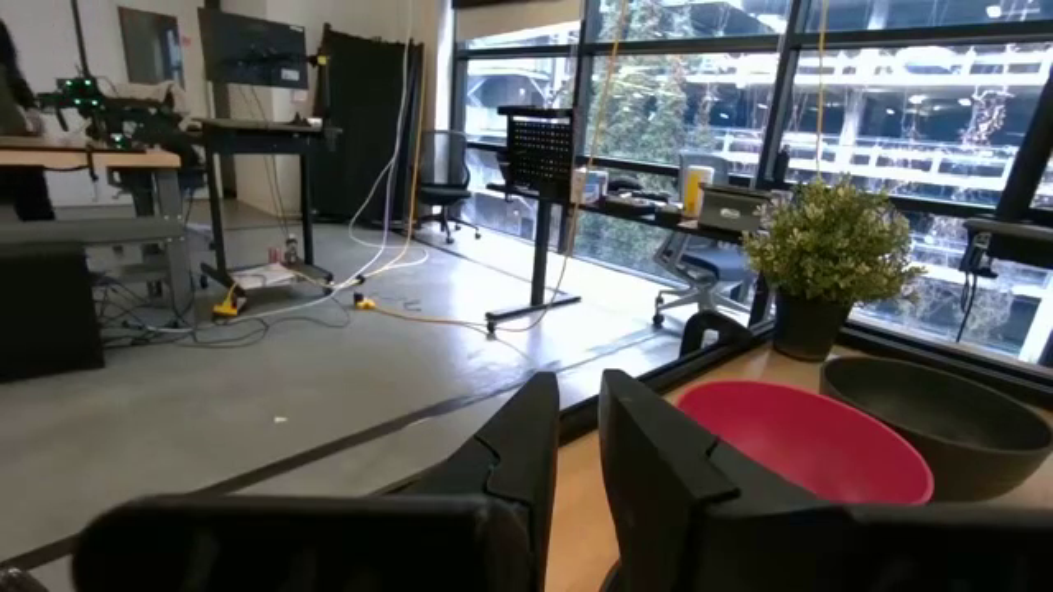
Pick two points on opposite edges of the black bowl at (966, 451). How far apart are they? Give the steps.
Real size ≈ 14.9 cm
Edges: (884, 359), (1015, 486)
Size in pixels = √((1015 − 884)² + (486 − 359)²) = 182 px
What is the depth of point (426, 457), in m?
1.85
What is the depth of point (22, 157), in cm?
195.6
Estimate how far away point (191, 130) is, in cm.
280.6
